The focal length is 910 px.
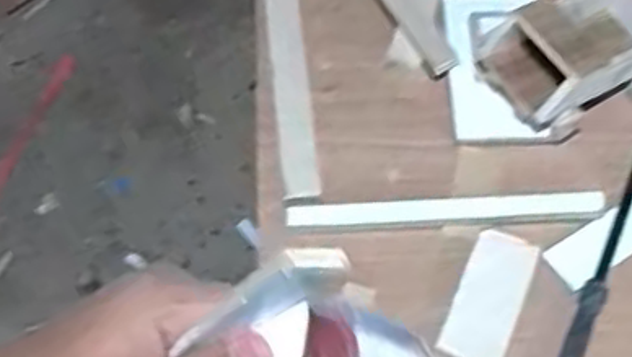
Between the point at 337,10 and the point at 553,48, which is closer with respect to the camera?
the point at 553,48

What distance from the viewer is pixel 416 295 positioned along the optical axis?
2.552 feet

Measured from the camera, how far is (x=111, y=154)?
1.65 meters

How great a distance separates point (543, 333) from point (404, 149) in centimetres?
21.0

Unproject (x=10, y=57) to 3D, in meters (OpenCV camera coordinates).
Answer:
(-0.578, -0.228, 1.735)

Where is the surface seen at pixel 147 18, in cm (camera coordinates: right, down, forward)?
(-32.5, -30.8, 175.8)

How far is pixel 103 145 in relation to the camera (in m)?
1.65

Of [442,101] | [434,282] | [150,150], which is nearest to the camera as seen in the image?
[434,282]

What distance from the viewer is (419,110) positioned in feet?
2.83

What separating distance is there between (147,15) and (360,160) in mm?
1042

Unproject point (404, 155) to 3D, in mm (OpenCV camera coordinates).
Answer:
(82, -21, 838)

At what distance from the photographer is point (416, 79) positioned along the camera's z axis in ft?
2.86

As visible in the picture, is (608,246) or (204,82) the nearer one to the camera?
(608,246)

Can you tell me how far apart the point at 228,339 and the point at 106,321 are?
0.05 meters

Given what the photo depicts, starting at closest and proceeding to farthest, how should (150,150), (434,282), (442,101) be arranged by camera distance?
1. (434,282)
2. (442,101)
3. (150,150)

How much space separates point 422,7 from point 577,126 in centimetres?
19.3

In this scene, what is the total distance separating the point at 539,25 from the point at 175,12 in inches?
42.93

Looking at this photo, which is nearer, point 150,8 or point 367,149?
point 367,149

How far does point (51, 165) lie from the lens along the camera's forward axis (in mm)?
1634

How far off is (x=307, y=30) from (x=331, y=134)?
0.12m

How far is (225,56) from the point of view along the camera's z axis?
67.33 inches

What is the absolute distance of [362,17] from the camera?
911 millimetres

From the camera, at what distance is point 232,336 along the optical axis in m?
0.31
